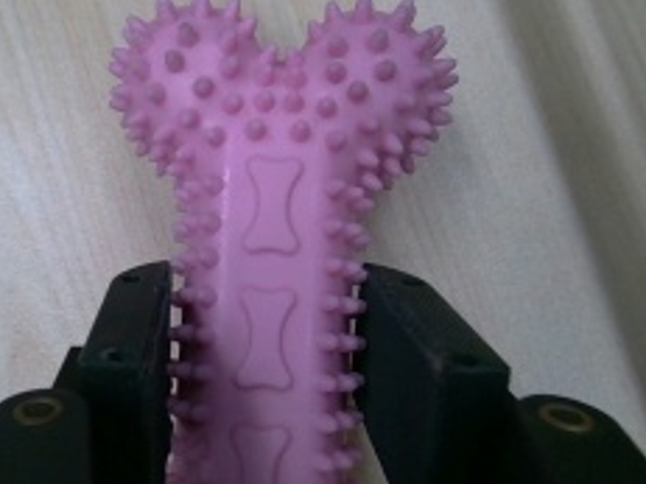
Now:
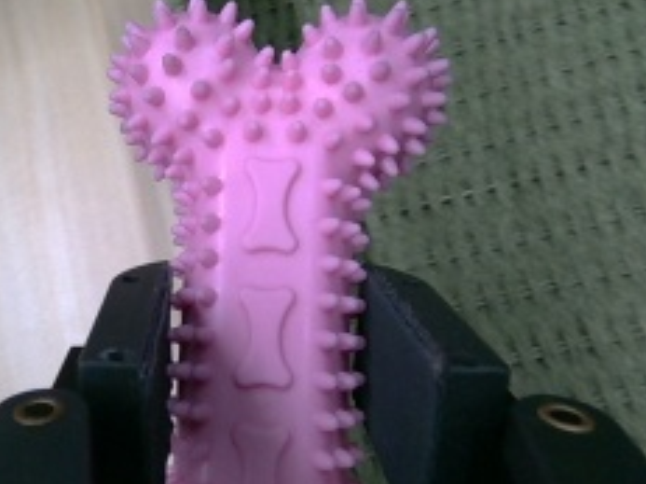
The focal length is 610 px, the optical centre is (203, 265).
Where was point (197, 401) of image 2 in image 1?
moved
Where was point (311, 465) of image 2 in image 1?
moved
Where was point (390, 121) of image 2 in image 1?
moved
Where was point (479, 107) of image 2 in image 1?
out of view
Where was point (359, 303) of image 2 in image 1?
on the gripper
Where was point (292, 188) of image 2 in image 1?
moved
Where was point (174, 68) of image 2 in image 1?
moved
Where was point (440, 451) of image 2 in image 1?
on the gripper
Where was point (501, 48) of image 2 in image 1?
out of view
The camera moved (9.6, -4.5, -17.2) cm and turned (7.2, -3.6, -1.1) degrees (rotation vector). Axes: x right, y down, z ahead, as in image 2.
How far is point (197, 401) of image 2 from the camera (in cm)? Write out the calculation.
In image 1: it moved, so can't triangulate
Depth by eye ~ 7.9 cm
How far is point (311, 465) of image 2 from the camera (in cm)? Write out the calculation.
In image 1: it moved, so can't triangulate
Depth by eye ~ 7.6 cm
